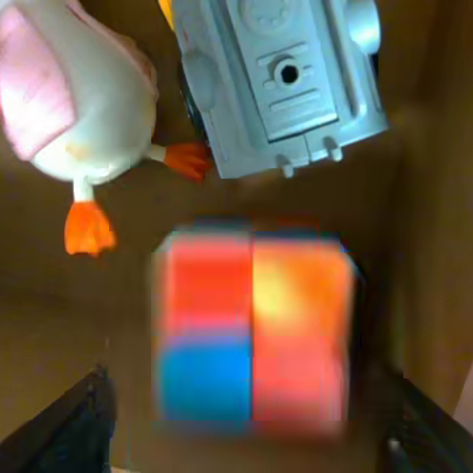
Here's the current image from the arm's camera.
In the wrist camera view, aligning the jaws with the white duck toy takes a move of 0.05 meters left and 0.06 meters up.
The depth of the white duck toy is 0.13 meters.
